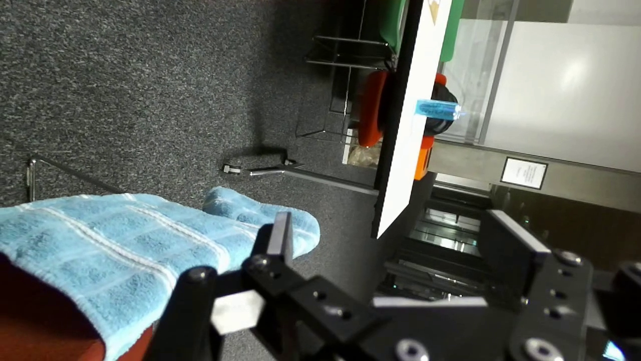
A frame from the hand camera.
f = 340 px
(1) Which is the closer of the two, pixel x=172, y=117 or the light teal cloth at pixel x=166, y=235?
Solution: The light teal cloth at pixel x=166, y=235
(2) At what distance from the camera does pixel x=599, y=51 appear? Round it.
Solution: Around 2.7 m
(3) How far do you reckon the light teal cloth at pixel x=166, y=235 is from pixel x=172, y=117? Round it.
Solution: Around 1.0 m
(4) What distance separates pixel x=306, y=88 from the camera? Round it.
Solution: Around 2.1 m
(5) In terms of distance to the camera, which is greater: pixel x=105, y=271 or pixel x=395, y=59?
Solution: Pixel x=395, y=59
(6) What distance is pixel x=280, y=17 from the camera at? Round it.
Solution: Around 1.7 m
